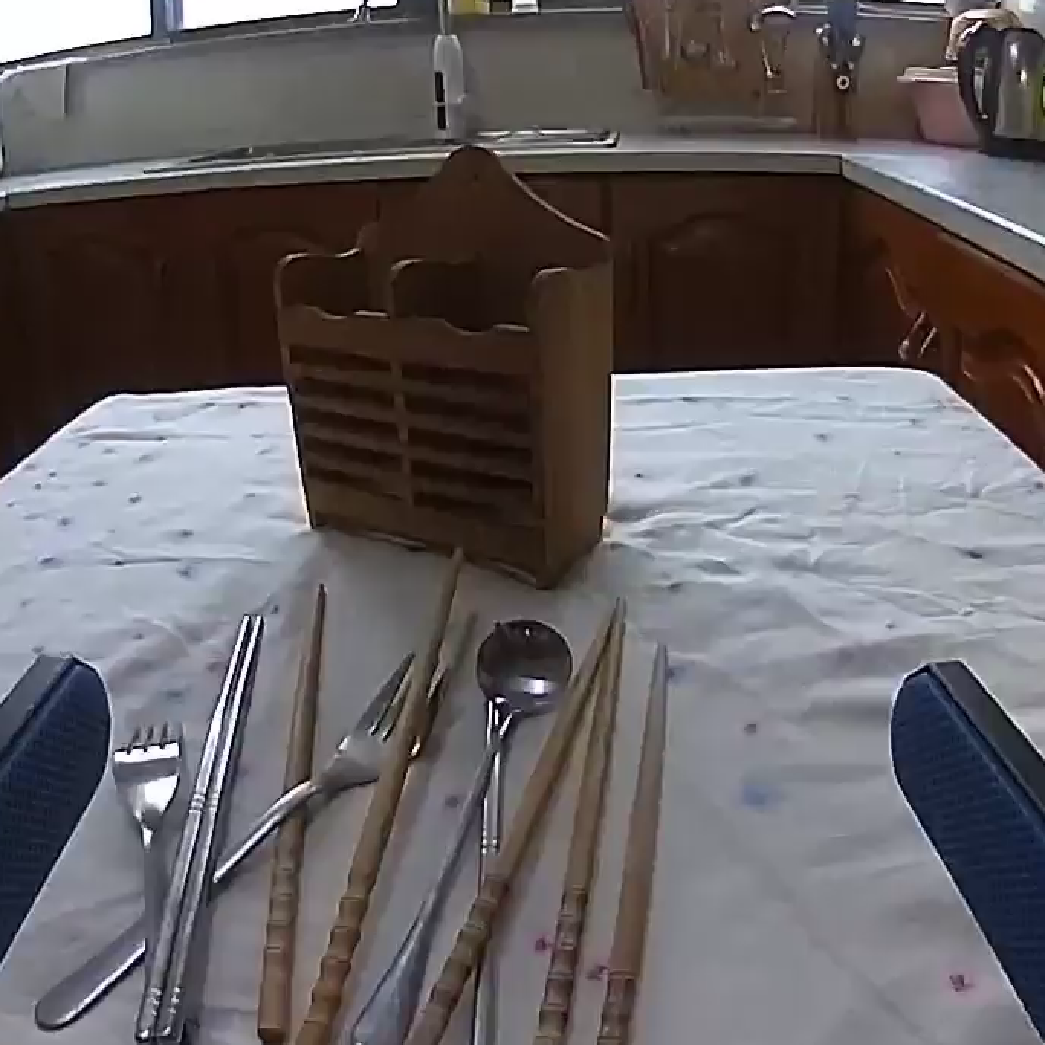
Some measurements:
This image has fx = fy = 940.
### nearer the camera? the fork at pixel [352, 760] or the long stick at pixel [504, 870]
The long stick.

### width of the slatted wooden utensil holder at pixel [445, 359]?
15.9 centimetres.

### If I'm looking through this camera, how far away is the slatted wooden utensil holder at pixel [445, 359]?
40.5 centimetres.

